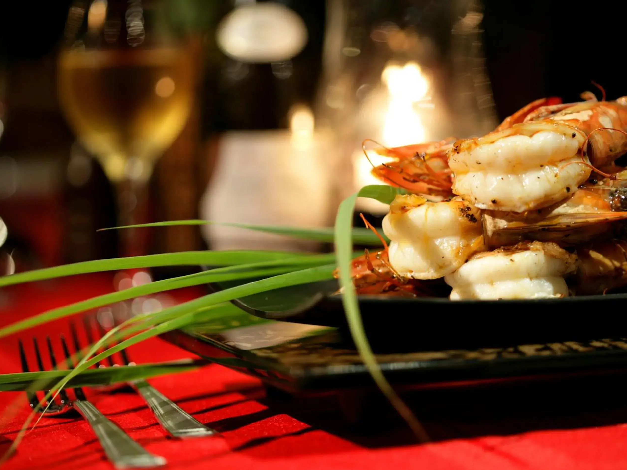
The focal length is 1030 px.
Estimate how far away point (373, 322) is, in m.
0.516
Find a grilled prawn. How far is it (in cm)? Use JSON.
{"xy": [553, 149], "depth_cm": 58.7}
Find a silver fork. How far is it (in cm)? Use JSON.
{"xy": [94, 418], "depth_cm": 55.2}
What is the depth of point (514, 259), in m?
0.586
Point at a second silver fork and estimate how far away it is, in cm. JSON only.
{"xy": [156, 399], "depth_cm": 58.1}
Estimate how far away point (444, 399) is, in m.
0.573
